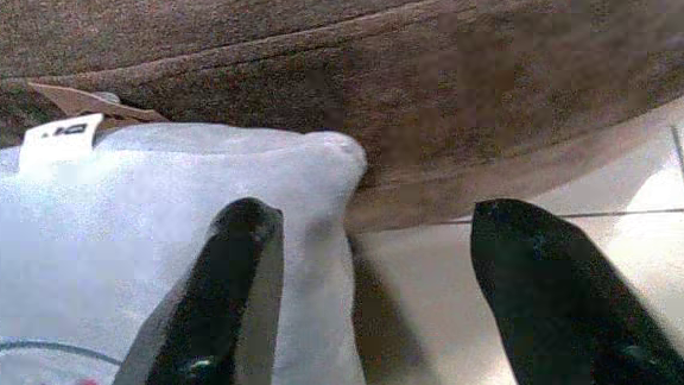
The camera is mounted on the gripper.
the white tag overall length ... 1.1 inches.
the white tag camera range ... 6.3 inches.
